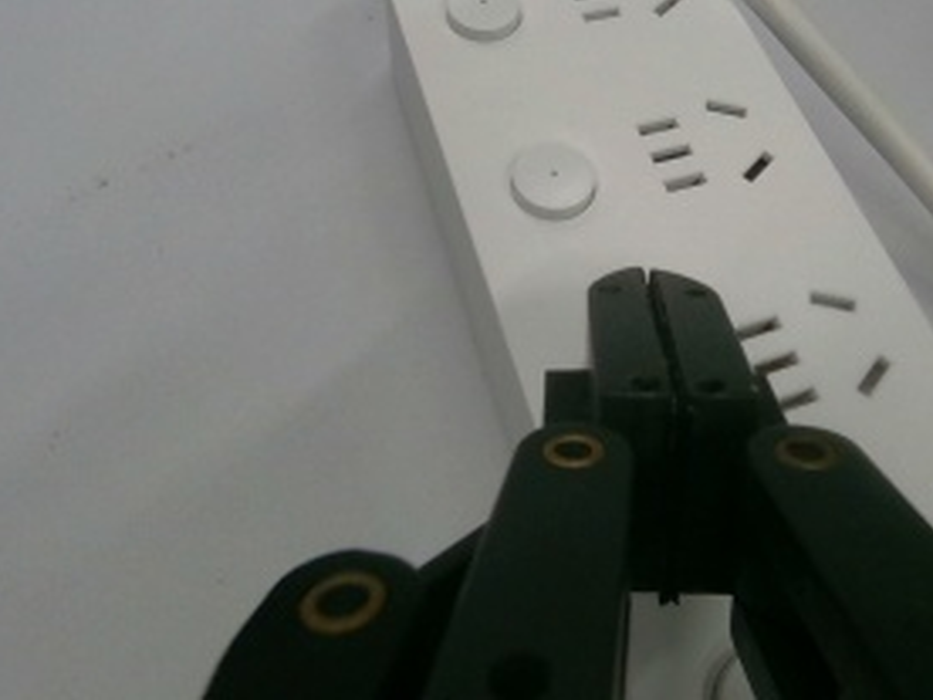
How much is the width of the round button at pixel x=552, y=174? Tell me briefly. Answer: I'd put it at 1.4cm.
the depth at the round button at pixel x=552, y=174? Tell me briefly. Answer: Estimated at 12.4cm.
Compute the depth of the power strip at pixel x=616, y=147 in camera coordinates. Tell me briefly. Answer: Looks like 13.1cm.
